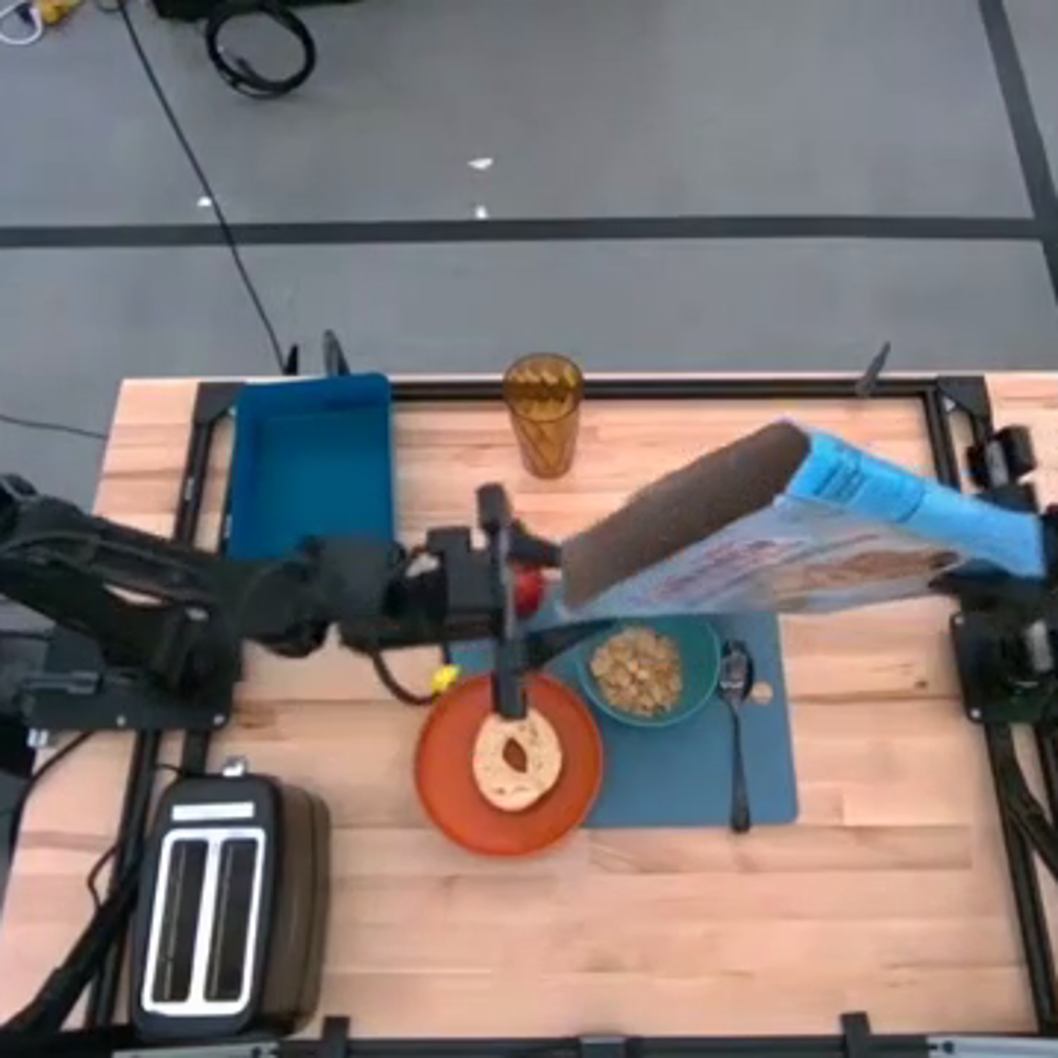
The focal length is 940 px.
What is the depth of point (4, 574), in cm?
67.5
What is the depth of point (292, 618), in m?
0.716
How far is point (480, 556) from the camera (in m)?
0.666
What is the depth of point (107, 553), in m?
0.676
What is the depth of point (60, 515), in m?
0.667
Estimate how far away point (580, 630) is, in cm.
71.2
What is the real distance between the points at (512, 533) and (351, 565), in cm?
13.8
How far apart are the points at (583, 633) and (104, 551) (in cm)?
35.4
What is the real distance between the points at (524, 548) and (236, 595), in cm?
22.0
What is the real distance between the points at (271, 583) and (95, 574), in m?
0.122
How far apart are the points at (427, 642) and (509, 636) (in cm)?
6.3
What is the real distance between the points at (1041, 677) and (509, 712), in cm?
37.5
